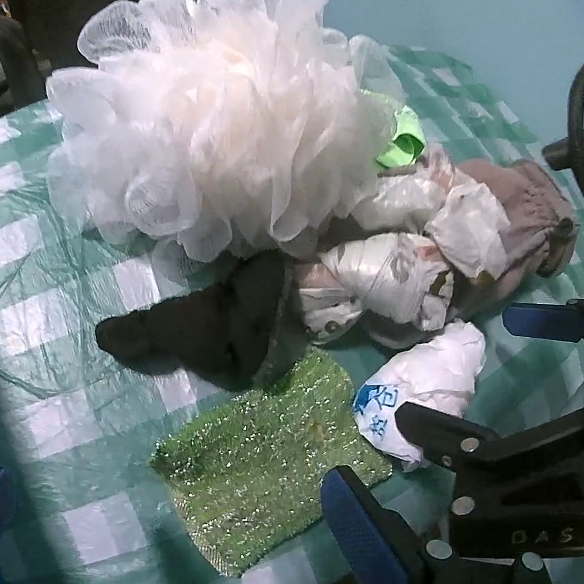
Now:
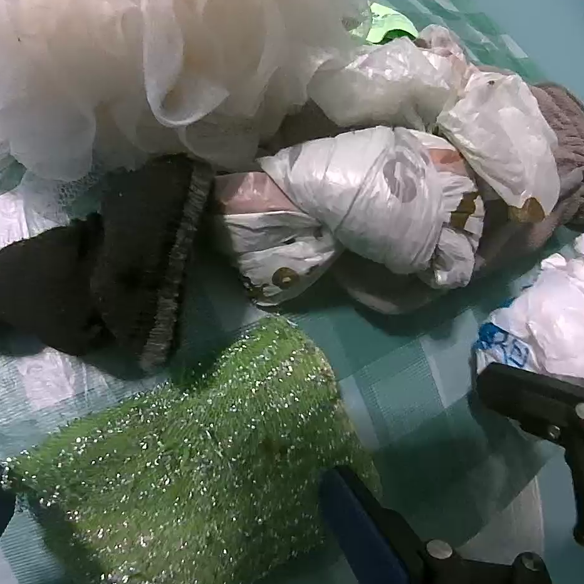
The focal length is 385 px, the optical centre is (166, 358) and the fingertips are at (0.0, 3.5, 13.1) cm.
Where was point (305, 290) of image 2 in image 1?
[343, 334]
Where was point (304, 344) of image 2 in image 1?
[334, 366]
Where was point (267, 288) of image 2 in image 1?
[320, 333]
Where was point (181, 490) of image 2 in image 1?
[265, 456]
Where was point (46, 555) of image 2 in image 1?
[170, 513]
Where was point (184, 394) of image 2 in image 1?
[265, 396]
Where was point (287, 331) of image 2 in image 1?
[324, 358]
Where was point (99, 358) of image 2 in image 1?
[214, 376]
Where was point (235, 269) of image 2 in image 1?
[302, 321]
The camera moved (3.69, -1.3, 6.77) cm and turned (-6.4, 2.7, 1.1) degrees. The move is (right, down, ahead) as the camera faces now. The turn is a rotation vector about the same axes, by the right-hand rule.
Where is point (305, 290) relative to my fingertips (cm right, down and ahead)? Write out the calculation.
Match in image 1: (343, 334)
Lens distortion: too large to triangulate
Depth ≈ 11.5 cm
Right of the camera ≈ 4.4 cm
Down from the camera ≈ -2.2 cm
From the fingertips = (right, down, depth) - fingertips = (4.4, -2.2, 11.5) - (0.0, 3.5, 13.1) = (4.4, -5.7, -1.6) cm
If I closed now, would that point be between the fingertips? no
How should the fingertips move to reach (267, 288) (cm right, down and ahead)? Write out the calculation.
Match in image 1: (320, 333)
Lens distortion: too large to triangulate
Depth ≈ 11.4 cm
Right of the camera ≈ 3.1 cm
Down from the camera ≈ -2.2 cm
From the fingertips = (right, down, depth) - fingertips = (3.1, -2.2, 11.4) - (0.0, 3.5, 13.1) = (3.1, -5.7, -1.7) cm
If I closed now, would that point be between the fingertips? no
